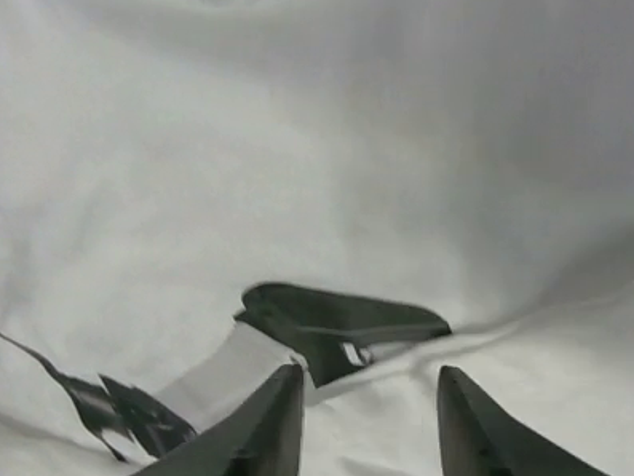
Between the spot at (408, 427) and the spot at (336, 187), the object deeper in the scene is the spot at (408, 427).
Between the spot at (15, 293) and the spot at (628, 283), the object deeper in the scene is the spot at (15, 293).
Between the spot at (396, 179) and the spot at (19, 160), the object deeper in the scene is the spot at (19, 160).
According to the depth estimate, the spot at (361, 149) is 6 inches from the camera.
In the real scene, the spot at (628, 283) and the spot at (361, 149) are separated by 3 inches, point to point.
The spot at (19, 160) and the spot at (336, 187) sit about 5 inches from each other.
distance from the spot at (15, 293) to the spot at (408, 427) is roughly 8 inches
